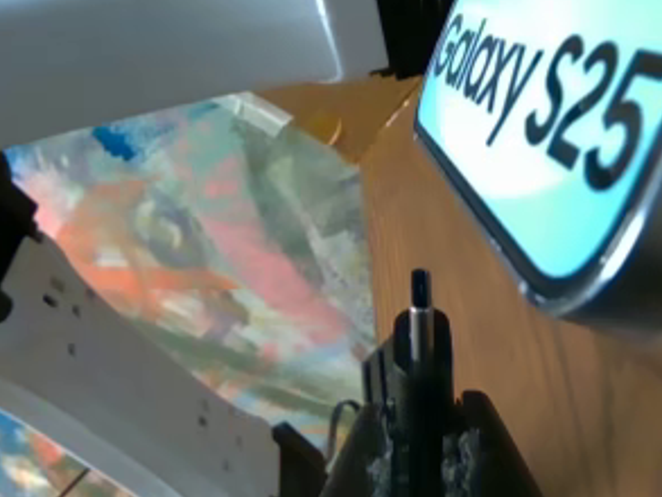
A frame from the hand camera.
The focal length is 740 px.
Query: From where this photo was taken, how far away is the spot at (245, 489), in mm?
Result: 401 millimeters
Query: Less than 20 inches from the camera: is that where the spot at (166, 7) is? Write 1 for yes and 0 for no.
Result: 1
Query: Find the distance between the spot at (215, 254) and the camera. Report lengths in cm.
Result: 108.1 centimeters
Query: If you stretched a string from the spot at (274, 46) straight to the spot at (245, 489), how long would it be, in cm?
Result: 25.6 centimeters
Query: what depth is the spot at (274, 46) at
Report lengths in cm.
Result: 23.0 centimeters
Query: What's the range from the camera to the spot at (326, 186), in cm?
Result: 100.9 centimeters
